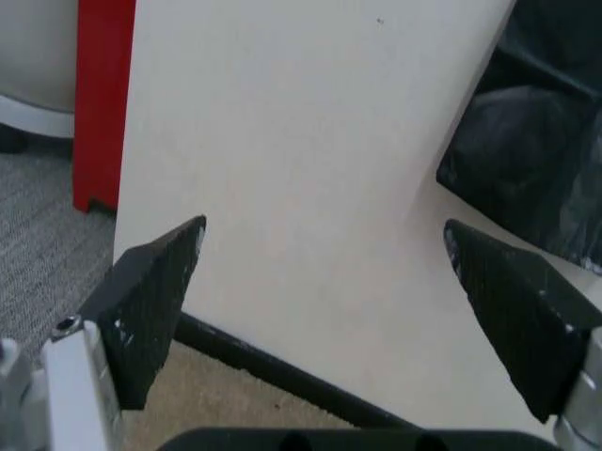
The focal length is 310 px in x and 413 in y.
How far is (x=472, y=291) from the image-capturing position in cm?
10.3

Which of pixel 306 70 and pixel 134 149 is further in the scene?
pixel 134 149

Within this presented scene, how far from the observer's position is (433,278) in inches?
18.46

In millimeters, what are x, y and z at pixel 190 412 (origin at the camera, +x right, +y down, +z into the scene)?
(-181, 225, 493)

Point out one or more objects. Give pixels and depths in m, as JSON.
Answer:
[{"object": "red panel", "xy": [102, 94], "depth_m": 0.555}, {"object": "baseboard", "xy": [282, 371], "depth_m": 0.570}]

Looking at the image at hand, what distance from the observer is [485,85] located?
338 mm

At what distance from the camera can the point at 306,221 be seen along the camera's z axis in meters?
0.453

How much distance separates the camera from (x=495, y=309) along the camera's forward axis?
9.3cm

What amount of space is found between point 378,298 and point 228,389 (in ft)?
0.962

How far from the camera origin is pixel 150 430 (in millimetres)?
453

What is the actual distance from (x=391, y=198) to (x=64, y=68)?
0.697 metres

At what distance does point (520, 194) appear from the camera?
32.5cm

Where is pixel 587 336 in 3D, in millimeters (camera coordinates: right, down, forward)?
(67, 19, 71)

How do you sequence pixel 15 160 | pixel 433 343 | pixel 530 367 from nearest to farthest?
pixel 530 367 → pixel 433 343 → pixel 15 160

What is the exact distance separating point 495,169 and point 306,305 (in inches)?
12.23

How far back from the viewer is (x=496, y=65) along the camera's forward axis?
1.084ft

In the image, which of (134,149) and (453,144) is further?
(134,149)

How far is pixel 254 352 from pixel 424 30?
0.465 metres
